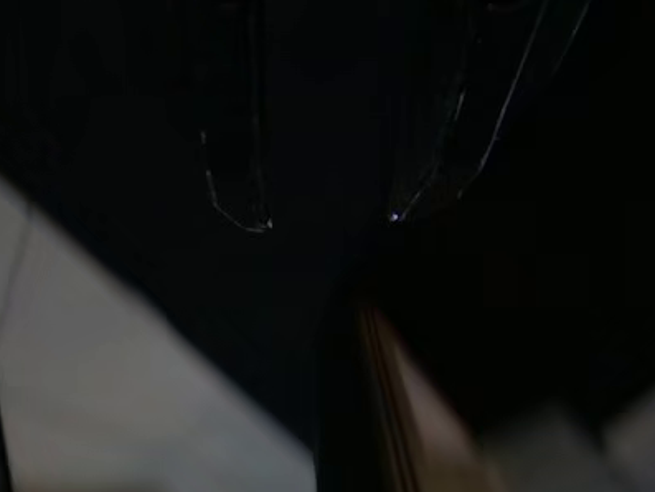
[INFO] depth to pixel (141, 332) (centimetres): 75.2
[INFO] pixel (550, 65) range from camera (centimetres): 7.3
[INFO] which farther pixel (35, 289) vs pixel (259, 193): pixel (35, 289)
[INFO] pixel (28, 227) observed depth (centimetres): 72.1
[INFO] dist pixel (35, 289) to pixel (497, 111) (centimetres): 76.1
